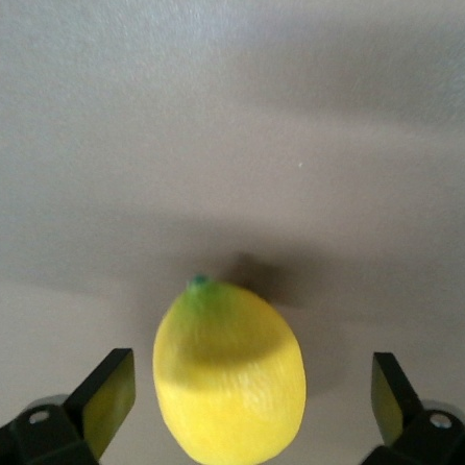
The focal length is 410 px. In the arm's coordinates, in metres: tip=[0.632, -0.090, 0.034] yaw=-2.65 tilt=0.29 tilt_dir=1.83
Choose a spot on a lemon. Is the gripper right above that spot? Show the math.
Lemon: pixel (228, 366)
Going straight down, the gripper lands at: (254, 372)
Gap right in the picture ≈ -0.004 m
Gap up in the picture ≈ 0.024 m
Picture right, in the arm's axes = (cos(yaw), sin(yaw)) = (cos(-2.65), sin(-2.65)) = (-0.882, -0.472)
Picture up, in the arm's axes = (-sin(yaw), cos(yaw)) = (0.472, -0.882)
Move = gap right × picture right + gap up × picture up = -0.004 × (-0.882, -0.472) + 0.024 × (0.472, -0.882) = (0.015, -0.019) m
New position = tip + move = (0.632, -0.090) + (0.015, -0.019) = (0.647, -0.109) m
Distance to move = √(0.015² + (-0.019)²) = 0.024 m
Lined up (within 0.02 m)? 0.024 ≥ 0.02, so no
